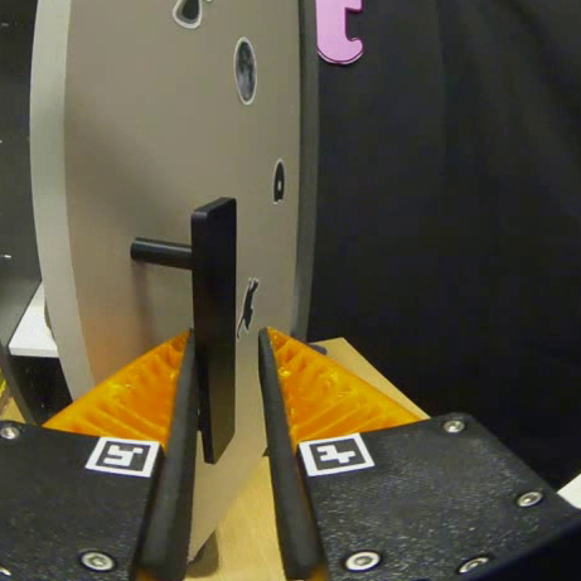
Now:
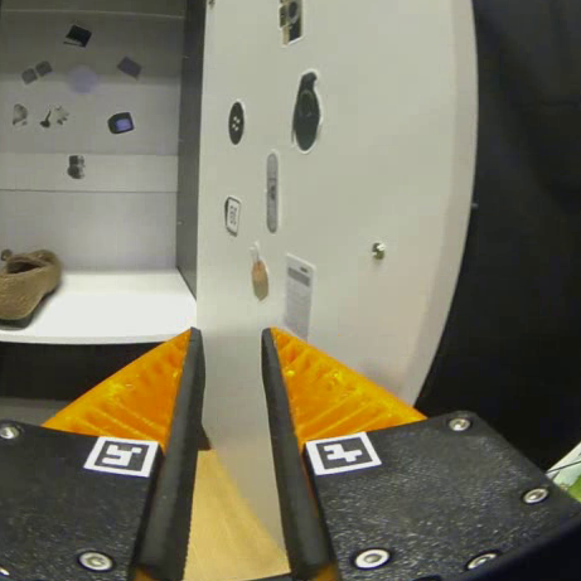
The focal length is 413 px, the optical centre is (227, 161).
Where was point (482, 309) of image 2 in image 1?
[530, 302]
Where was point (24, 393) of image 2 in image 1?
hidden
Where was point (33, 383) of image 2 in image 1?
hidden
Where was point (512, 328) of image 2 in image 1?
[560, 320]
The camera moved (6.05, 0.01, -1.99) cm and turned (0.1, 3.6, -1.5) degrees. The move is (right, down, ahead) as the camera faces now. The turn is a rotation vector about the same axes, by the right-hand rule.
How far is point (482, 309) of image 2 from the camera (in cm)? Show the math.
In image 1: (530, 302)
Lens distortion: too large to triangulate
Estimated depth: about 85.7 cm
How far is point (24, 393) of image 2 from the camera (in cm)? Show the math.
In image 1: hidden, so can't triangulate
Estimated depth: about 48.7 cm
